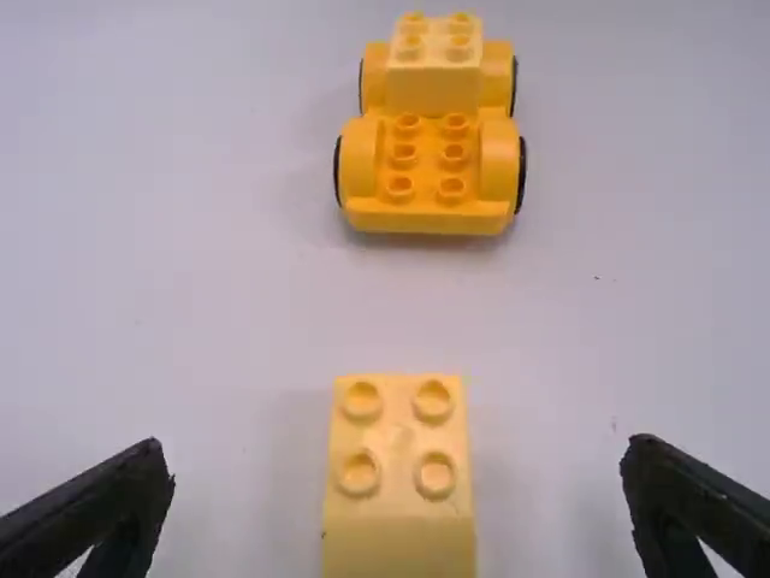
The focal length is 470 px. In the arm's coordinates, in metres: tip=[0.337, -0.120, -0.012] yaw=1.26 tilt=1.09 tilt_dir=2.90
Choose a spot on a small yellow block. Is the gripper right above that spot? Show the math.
Small yellow block: at (397, 530)
Spot straight below the gripper: (401, 471)
Gap right in the picture ≈ -0.002 m
Gap up in the picture ≈ -0.011 m
Picture right, in the arm's axes = (cos(yaw), sin(yaw)) = (cos(1.26), sin(1.26)) = (0.306, 0.952)
Picture up, in the arm's axes = (-sin(yaw), cos(yaw)) = (-0.952, 0.306)
Move = gap right * picture right + gap up * picture up = -0.002 * (0.306, 0.952) + (-0.011) * (-0.952, 0.306) = (0.010, -0.005) m
Goal = tip + move = (0.337, -0.120) + (0.010, -0.005) = (0.347, -0.125) m
Length of the move = sqrt(0.010^2 + (-0.005)^2) = 0.011 m
Lined up (within 0.02 m)? 0.011 < 0.02, so yes
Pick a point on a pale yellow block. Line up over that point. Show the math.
Pale yellow block: at (433, 72)
Spot straight below the gripper: (401, 471)
Gap right in the picture ≈ 0.014 m
Gap up in the picture ≈ 0.124 m
Picture right, in the arm's axes = (cos(yaw), sin(yaw)) = (cos(1.26), sin(1.26)) = (0.306, 0.952)
Picture up, in the arm's axes = (-sin(yaw), cos(yaw)) = (-0.952, 0.306)
Move = gap right * picture right + gap up * picture up = 0.014 * (0.306, 0.952) + 0.124 * (-0.952, 0.306) = (-0.114, 0.051) m
Goal = tip + move = (0.337, -0.120) + (-0.114, 0.051) = (0.223, -0.069) m
Length of the move = sqrt((-0.114)^2 + 0.051^2) = 0.125 m
Already lined up (within 0.02 m)? 0.125 >= 0.02, so no
